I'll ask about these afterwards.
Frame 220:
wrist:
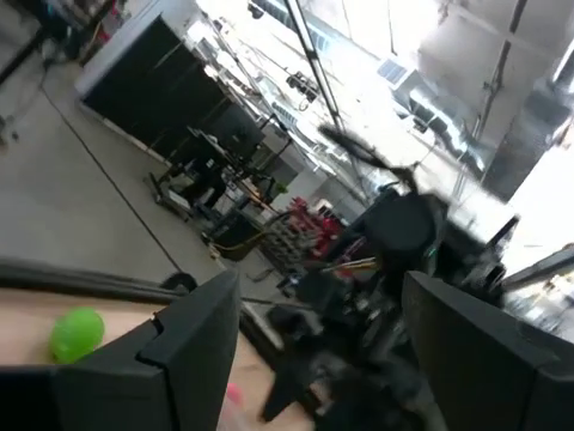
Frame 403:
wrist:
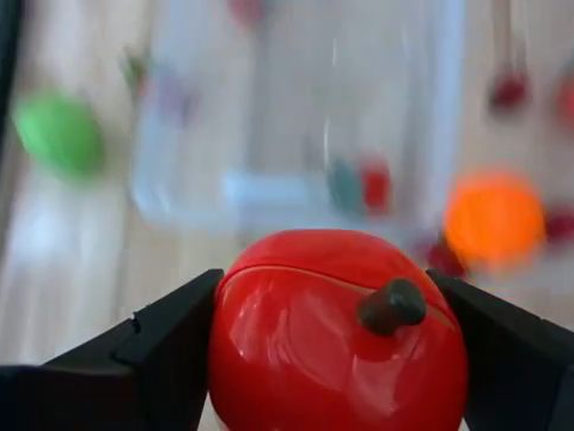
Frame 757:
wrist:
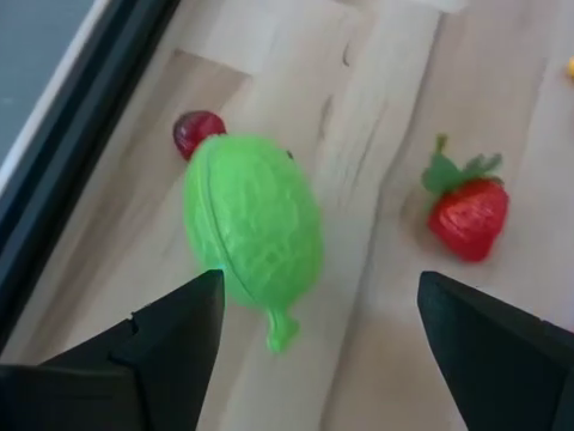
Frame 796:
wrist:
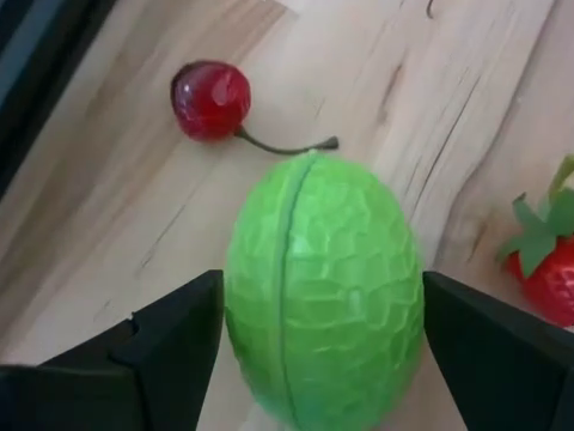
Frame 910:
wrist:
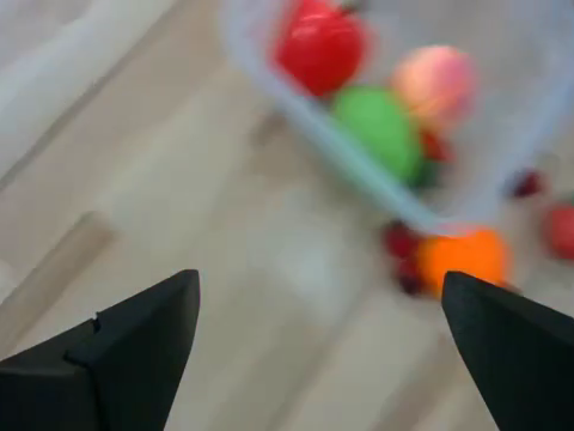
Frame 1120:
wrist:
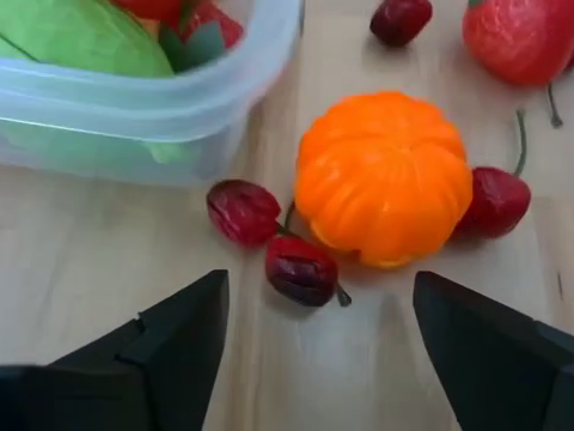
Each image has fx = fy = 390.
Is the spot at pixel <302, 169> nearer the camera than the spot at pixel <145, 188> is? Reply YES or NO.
YES

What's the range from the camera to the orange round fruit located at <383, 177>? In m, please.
About 0.10 metres.

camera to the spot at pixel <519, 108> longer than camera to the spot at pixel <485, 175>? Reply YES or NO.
YES

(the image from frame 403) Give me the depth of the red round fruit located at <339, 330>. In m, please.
Around 0.07 metres.

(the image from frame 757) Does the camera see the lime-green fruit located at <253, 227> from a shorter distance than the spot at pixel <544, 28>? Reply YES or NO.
YES

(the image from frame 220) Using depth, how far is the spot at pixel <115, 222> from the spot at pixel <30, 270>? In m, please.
Around 2.61 metres.

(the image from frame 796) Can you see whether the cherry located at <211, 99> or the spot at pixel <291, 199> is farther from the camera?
The farther one is the cherry located at <211, 99>.

